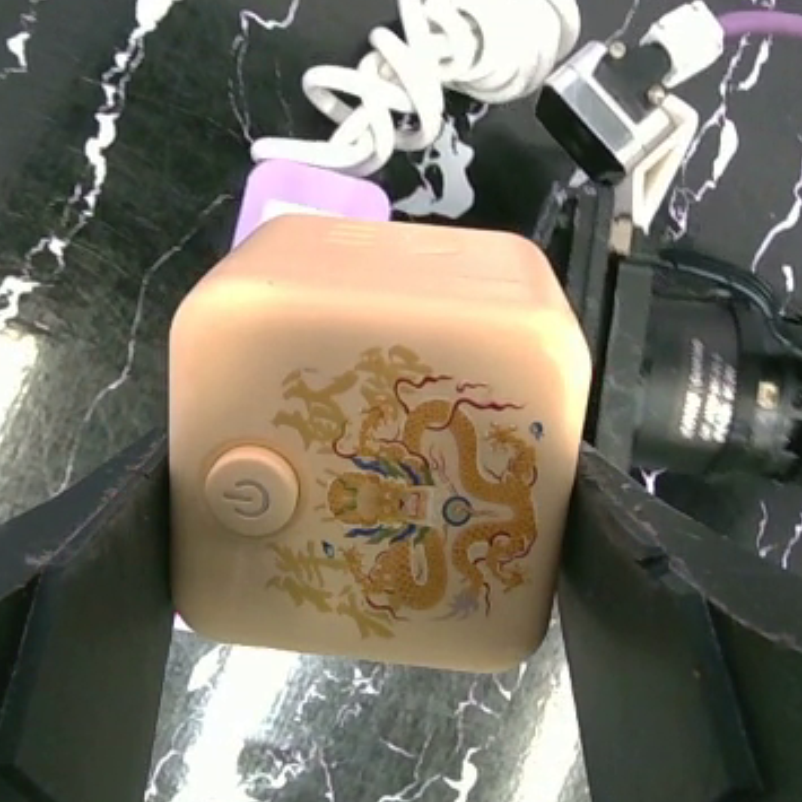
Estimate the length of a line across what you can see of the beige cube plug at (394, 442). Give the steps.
Actual size ≈ 5.5 cm
Edges: (171, 420), (575, 460)
Size in the image = √((575 − 171)² + (460 − 420)²) = 406 px
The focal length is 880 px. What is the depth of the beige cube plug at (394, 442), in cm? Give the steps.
Depth = focal length × actual size / size in the image = 880 × 5.5 / 406 = 11.9 cm
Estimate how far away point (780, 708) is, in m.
0.065
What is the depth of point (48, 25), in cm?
31.1
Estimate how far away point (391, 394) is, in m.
0.116
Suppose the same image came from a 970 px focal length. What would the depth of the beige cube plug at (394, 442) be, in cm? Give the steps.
Depth = focal length × actual size / size in the image = 970 × 5.5 / 406 = 13.1 cm
